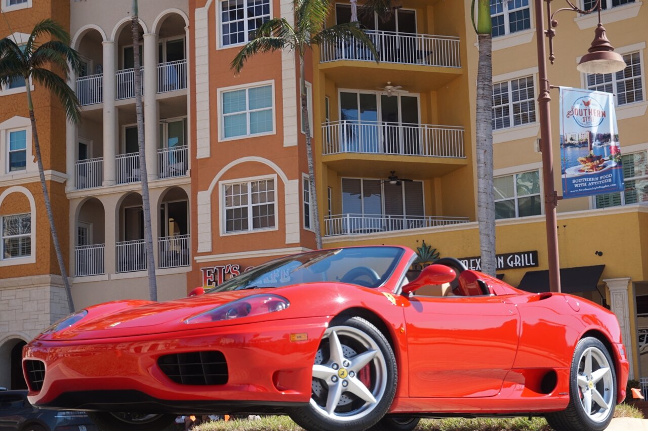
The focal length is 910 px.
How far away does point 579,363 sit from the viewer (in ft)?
23.6

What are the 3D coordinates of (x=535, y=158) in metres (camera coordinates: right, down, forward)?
(6.82, -1.85, 29.50)

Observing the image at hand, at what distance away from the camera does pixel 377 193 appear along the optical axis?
32.0m

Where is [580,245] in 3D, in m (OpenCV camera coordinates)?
(7.14, 0.84, 25.41)

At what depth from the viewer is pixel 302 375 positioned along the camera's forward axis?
17.4 ft

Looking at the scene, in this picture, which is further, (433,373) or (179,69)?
(179,69)

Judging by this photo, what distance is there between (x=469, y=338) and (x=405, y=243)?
2185 centimetres

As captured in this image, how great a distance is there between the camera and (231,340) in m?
5.22

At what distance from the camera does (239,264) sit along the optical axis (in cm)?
2886

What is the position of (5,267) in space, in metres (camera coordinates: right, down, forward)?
(-11.42, 1.86, 32.75)

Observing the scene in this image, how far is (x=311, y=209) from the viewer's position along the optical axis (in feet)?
96.0

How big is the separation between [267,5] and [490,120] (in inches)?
477

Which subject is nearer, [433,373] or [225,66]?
[433,373]

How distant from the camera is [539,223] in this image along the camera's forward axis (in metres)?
26.4

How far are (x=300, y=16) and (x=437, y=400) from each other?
21462 mm

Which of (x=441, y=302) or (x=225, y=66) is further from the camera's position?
(x=225, y=66)

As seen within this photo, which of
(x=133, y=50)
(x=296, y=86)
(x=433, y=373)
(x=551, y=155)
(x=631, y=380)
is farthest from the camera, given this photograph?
(x=133, y=50)

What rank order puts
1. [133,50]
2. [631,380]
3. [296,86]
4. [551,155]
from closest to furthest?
[551,155], [631,380], [296,86], [133,50]

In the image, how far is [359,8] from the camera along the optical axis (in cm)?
3266

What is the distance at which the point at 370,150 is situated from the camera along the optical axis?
1190 inches

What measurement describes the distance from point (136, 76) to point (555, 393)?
81.5 feet

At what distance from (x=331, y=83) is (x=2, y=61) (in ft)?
36.6

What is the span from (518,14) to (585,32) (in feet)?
8.49
